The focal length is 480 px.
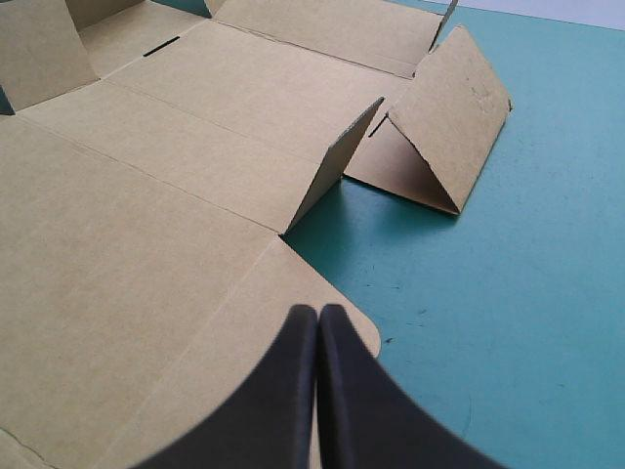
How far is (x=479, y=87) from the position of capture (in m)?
0.461

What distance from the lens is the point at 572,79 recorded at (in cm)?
55.5

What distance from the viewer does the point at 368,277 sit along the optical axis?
1.095 ft

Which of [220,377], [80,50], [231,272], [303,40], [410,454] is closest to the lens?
[410,454]

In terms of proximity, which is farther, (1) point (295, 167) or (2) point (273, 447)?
(1) point (295, 167)

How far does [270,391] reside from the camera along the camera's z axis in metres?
0.080

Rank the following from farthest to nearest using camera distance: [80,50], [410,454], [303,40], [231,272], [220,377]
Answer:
[303,40] > [80,50] > [231,272] > [220,377] > [410,454]

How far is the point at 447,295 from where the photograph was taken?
1.073 ft

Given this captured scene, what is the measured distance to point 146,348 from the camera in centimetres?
28.4

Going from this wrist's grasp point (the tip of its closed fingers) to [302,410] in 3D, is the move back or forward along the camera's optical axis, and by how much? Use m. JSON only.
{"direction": "back", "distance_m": 0.048}

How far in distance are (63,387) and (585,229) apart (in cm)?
37.7

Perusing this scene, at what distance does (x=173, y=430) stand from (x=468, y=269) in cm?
21.8

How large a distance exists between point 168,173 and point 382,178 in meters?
0.177

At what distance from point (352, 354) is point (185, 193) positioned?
0.306 meters

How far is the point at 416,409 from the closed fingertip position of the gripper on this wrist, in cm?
4.9

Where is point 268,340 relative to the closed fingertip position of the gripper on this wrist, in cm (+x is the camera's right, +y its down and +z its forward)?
(-2.7, 4.6, 17.1)

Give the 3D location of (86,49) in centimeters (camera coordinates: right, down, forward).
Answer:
(-24.3, -17.6, 52.8)

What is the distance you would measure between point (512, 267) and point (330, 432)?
303 mm

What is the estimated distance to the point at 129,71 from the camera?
50.0cm

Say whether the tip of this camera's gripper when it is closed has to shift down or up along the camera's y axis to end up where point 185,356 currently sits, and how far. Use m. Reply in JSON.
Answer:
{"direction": "down", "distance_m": 0.052}

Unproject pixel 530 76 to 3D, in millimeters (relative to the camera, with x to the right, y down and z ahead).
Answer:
(249, -154, 553)

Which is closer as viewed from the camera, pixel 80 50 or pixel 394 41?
pixel 80 50

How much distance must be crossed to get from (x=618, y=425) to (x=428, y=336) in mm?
112

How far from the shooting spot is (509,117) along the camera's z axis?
488mm

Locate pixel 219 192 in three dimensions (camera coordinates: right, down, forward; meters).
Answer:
(-0.073, -0.015, 0.381)

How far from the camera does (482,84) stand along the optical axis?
0.467 metres
